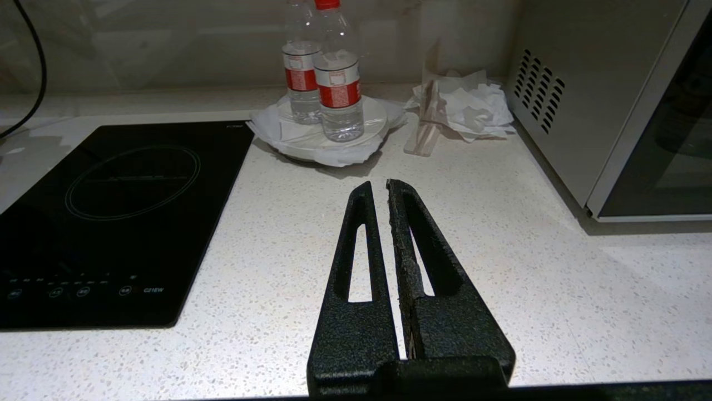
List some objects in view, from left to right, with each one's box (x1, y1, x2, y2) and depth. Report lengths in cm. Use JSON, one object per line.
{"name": "black induction cooktop", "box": [0, 121, 253, 330], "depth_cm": 46.4}
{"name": "white plate", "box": [278, 96, 388, 160], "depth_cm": 57.5}
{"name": "plastic water bottle", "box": [283, 0, 322, 125], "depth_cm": 54.1}
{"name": "plastic water bottle", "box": [314, 0, 364, 142], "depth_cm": 48.9}
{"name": "crumpled white tissue", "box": [404, 71, 516, 142], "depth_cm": 61.8}
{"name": "silver microwave oven", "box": [507, 0, 712, 222], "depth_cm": 38.6}

